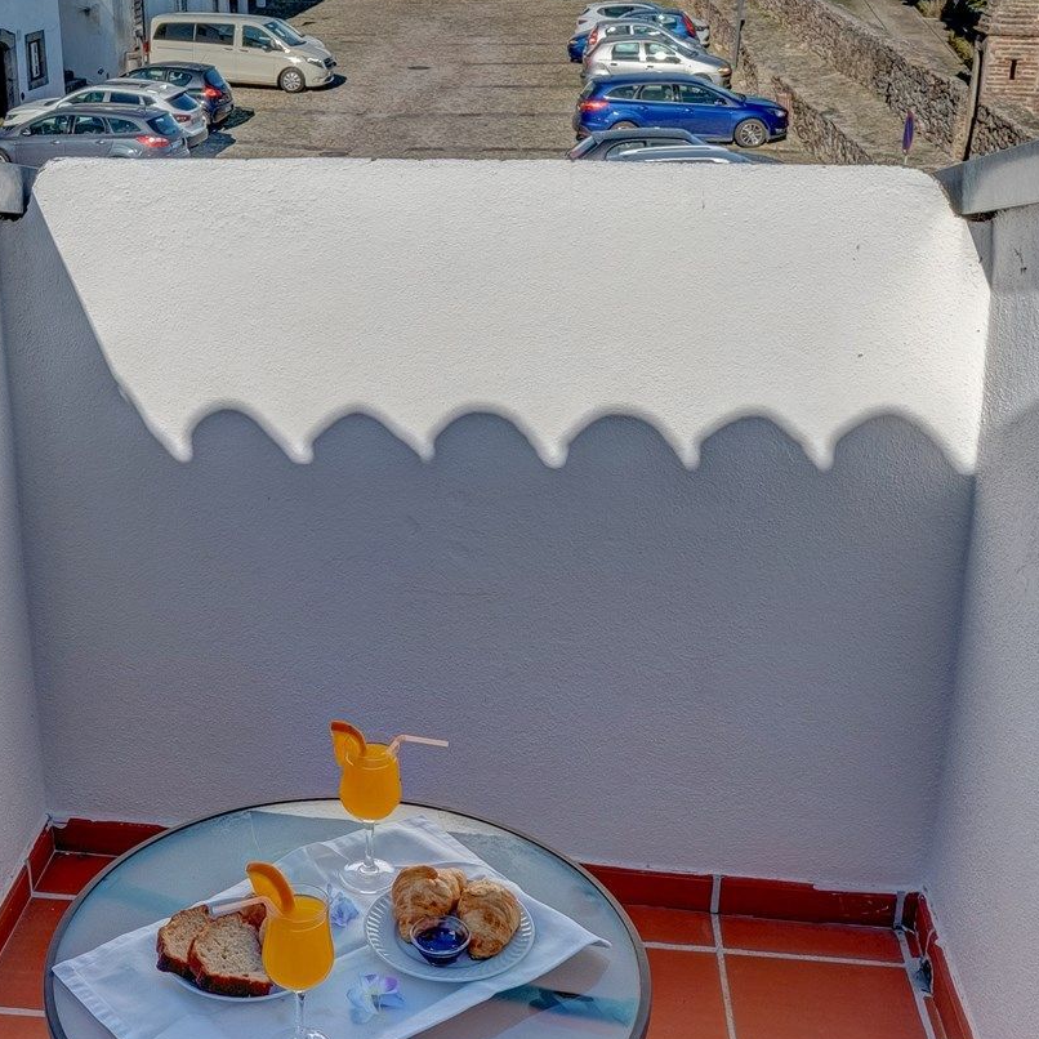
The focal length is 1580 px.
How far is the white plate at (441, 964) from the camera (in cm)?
205.3
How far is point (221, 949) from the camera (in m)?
2.012
